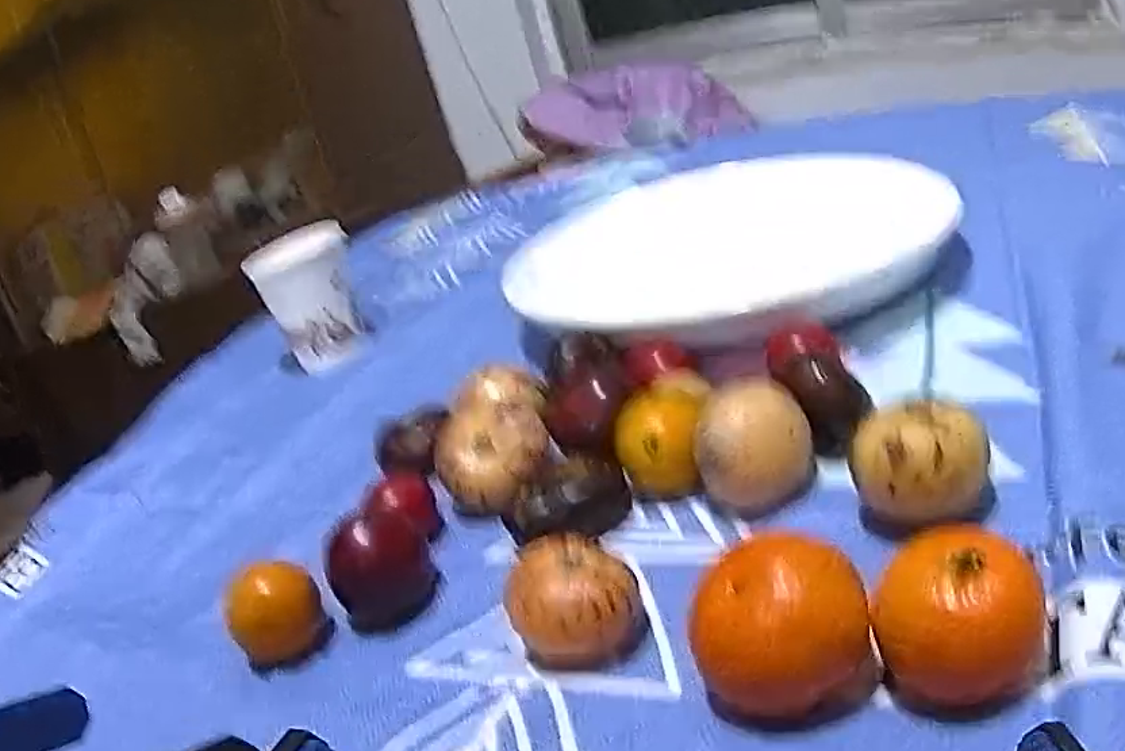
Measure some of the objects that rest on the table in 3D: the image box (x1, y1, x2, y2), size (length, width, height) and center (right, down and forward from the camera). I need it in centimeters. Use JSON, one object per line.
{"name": "orange fruit", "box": [872, 524, 1047, 710], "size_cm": [4.1, 3.1, 3.3], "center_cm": [9.4, 6.0, 17.5]}
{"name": "orange fruit", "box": [688, 532, 875, 721], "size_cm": [4.3, 3.3, 3.5], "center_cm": [5.3, 6.6, 19.2]}

